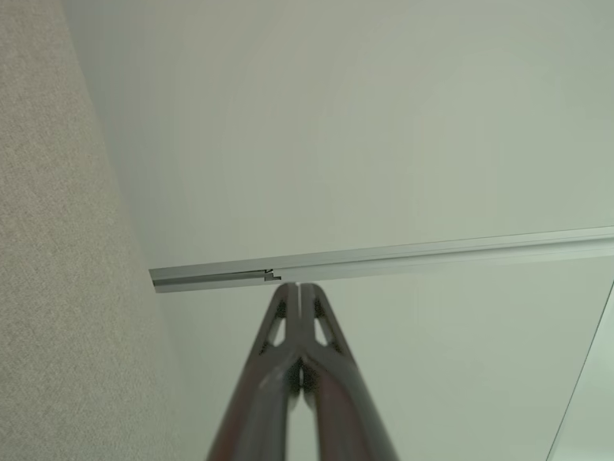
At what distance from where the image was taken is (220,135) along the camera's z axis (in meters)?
0.594

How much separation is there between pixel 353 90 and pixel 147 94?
0.979 ft

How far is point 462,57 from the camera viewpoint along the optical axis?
0.545m

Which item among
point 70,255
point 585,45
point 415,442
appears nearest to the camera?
point 70,255

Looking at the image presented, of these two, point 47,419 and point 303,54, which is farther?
point 303,54

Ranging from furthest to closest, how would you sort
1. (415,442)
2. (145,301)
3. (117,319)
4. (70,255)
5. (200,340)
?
(415,442) > (200,340) > (145,301) > (117,319) > (70,255)

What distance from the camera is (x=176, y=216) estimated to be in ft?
2.141

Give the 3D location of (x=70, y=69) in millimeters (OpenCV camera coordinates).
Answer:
(-189, -128, 307)

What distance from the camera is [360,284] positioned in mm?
717

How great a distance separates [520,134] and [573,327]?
442mm

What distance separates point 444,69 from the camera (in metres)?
0.552

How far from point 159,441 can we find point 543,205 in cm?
66.1

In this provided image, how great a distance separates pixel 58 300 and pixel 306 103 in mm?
429

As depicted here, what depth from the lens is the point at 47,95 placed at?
0.870ft

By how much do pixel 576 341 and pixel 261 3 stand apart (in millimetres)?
861

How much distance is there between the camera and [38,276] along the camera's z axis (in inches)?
8.93

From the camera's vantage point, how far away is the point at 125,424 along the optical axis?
312 mm

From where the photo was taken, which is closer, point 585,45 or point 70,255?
point 70,255

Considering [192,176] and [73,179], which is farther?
[192,176]

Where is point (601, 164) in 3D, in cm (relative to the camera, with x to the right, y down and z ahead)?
(47.7, -10.8, 62.3)

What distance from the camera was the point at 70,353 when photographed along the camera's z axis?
248 millimetres

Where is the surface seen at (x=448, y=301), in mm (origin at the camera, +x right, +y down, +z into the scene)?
(268, 136, 738)

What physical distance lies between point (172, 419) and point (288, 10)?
21.18 inches
